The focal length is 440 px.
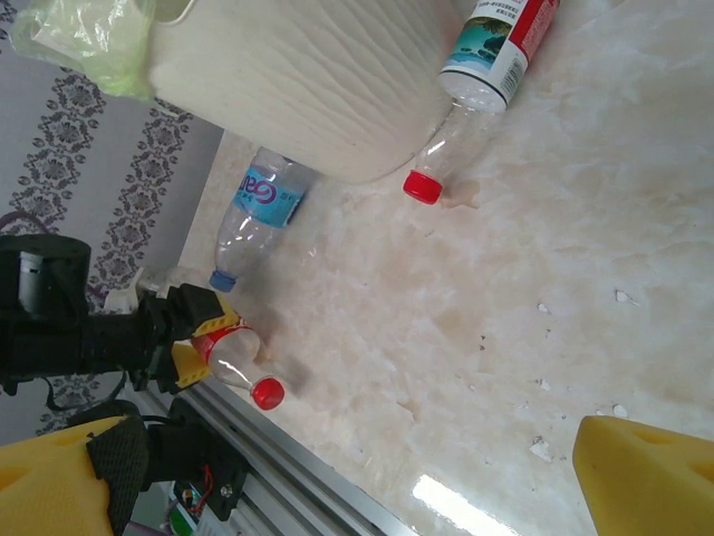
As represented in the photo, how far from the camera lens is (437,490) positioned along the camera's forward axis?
0.338 m

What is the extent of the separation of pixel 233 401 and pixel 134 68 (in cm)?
39.6

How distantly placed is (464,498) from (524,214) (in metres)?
0.221

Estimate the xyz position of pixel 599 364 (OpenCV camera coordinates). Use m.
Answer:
(0.159, 0.060, 0.285)

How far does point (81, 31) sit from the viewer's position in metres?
0.261

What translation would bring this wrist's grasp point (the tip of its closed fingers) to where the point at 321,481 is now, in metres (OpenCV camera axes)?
(-0.035, 0.167, 0.330)

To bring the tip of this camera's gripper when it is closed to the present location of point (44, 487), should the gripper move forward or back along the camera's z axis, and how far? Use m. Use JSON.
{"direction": "back", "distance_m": 0.027}

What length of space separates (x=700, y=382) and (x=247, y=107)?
0.358 metres

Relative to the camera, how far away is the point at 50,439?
0.080m

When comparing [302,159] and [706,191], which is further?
[302,159]

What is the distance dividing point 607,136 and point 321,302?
30.5 centimetres

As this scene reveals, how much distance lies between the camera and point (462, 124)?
1.352ft

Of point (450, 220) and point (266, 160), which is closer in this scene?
point (450, 220)

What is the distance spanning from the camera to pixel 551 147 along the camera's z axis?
346 mm

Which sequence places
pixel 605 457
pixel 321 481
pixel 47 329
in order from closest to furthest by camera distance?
pixel 605 457 < pixel 47 329 < pixel 321 481

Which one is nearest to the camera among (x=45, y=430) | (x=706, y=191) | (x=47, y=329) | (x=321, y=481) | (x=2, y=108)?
(x=706, y=191)

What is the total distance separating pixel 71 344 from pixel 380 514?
0.992 ft

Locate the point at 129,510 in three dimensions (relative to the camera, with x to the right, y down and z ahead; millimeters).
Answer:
(-47, 49, 90)

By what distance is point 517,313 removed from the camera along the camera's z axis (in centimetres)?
33.1

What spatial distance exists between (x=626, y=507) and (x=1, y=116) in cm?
80.7

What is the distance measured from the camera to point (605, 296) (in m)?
0.293

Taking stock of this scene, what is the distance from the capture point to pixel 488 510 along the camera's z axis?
0.309 metres

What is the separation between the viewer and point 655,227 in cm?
28.3

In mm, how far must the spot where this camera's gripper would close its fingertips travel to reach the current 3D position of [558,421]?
249

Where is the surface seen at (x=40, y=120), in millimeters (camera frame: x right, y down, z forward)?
(-467, -225, 640)

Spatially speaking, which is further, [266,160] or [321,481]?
[266,160]

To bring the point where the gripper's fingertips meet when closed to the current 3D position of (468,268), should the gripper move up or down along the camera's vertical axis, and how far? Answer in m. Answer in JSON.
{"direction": "up", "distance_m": 0.039}
